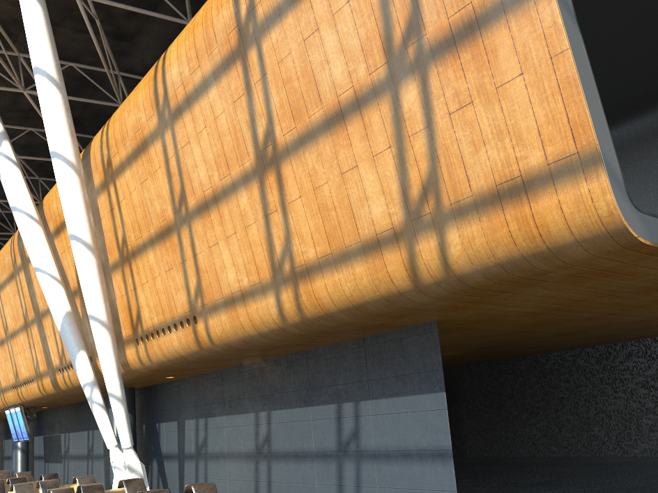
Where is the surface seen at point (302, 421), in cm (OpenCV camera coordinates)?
(-49, 328, 1126)

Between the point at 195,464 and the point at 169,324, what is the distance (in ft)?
15.0

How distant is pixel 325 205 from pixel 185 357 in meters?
5.37

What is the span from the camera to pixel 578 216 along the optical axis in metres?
5.57

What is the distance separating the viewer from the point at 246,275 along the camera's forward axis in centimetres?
953

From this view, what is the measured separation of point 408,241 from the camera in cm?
703

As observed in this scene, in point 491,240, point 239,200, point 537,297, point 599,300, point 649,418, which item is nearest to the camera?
point 491,240

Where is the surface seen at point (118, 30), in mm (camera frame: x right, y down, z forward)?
(-8379, -8569, 25461)

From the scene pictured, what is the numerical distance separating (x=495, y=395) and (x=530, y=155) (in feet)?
52.8

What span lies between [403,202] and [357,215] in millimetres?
746

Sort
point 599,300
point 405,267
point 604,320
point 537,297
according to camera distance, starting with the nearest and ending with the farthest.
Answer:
point 405,267, point 537,297, point 599,300, point 604,320

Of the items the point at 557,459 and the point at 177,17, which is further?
the point at 177,17

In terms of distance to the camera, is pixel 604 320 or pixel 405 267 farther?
pixel 604 320

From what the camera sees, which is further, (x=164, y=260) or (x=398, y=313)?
(x=164, y=260)

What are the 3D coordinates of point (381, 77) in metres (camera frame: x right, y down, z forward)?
(0.58, -1.86, 7.03)

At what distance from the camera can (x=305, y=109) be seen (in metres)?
8.02

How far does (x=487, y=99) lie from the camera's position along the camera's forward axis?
6088 millimetres

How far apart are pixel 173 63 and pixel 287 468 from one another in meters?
7.51

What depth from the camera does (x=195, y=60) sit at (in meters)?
9.73

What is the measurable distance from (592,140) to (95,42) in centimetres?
2106

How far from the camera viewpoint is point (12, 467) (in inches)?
999

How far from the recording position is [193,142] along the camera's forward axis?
1011 centimetres

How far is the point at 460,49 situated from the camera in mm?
6249
